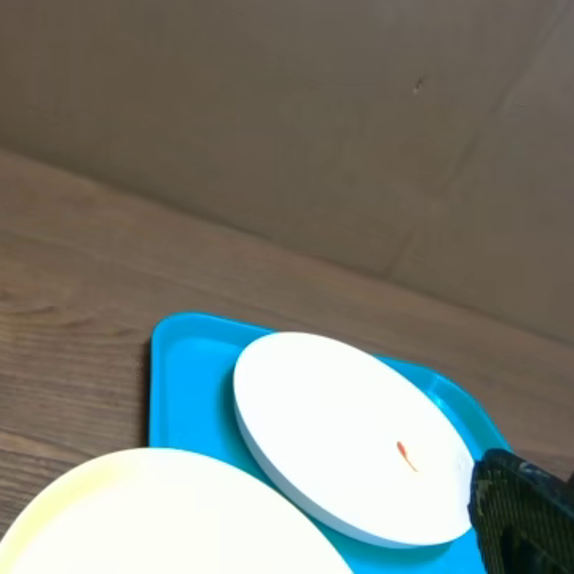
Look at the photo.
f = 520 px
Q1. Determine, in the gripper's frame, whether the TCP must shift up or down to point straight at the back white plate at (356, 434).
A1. down

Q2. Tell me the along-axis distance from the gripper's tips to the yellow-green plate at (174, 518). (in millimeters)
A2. about 106 millimeters

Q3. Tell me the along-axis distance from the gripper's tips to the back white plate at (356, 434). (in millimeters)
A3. about 225 millimeters

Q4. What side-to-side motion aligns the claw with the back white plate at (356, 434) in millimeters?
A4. right: 99 millimeters

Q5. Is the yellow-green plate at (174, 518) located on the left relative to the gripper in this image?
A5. yep

